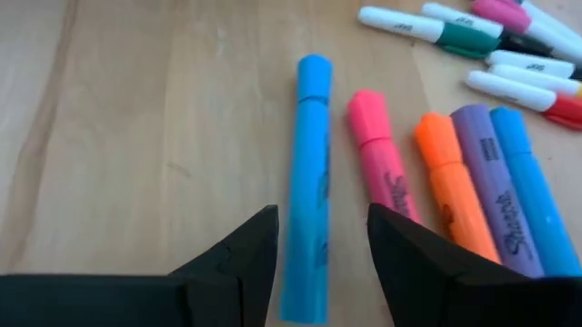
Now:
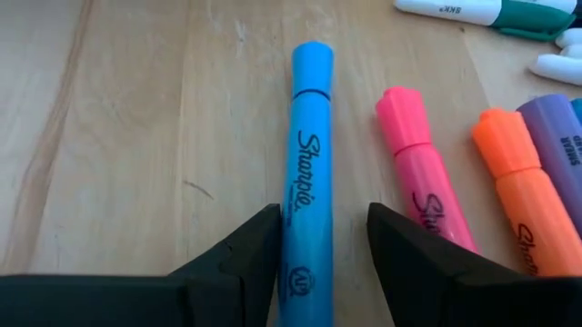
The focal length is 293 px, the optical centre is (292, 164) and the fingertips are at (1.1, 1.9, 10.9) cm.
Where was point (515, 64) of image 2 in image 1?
[453, 76]
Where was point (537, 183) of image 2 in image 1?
[460, 174]
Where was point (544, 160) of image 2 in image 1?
[466, 156]
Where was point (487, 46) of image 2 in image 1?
[432, 59]
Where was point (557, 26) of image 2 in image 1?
[487, 48]
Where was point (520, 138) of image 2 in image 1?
[450, 138]
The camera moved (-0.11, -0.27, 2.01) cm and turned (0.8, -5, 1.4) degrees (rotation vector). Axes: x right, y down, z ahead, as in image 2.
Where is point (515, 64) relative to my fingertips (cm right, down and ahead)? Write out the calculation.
Same point in image 1: (453, 76)
Lens distortion: small
Corrected for the turn = (453, 76) rotated by (-0.8, 5, -1.4) degrees = (485, 71)
Shift in x = 485 − 515 = -30 px
Pixels from centre = 485 − 292 = 193 px
Depth = (focal length × move right − pixels from centre × move ahead) ÷ shift = (293 × (-0.11) − 193 × 2.01) ÷ (-30) = (-32.23 − 387.93) ÷ (-30) = -420.16 ÷ (-30) = 14.0 cm
Right of the camera ≈ 10.8 cm
Down from the camera ≈ -4.9 cm
Offset = (right, down, depth) − fingertips = (10.8, -4.9, 14.0) − (1.1, 1.9, 10.9) = (9.7, -6.8, 3.1) cm
Would the fingertips close on that exact spot? no
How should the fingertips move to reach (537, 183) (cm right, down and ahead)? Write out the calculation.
Same point in image 1: (460, 174)
Lens distortion: small
Corrected for the turn = (460, 174) rotated by (-0.8, 5, -1.4) degrees = (496, 174)
Shift in x = 496 − 537 = -41 px
Pixels from centre = 496 − 292 = 204 px
Depth = (focal length × move right − pixels from centre × move ahead) ÷ shift = (293 × (-0.11) − 204 × 2.01) ÷ (-41) = (-32.23 − 410.04) ÷ (-41) = -442.27 ÷ (-41) = 10.8 cm
Right of the camera ≈ 9.2 cm
Down from the camera ≈ 0.7 cm
Offset = (right, down, depth) − fingertips = (9.2, 0.7, 10.8) − (1.1, 1.9, 10.9) = (8.1, -1.2, -0.1) cm
Would the fingertips close on that exact spot? no
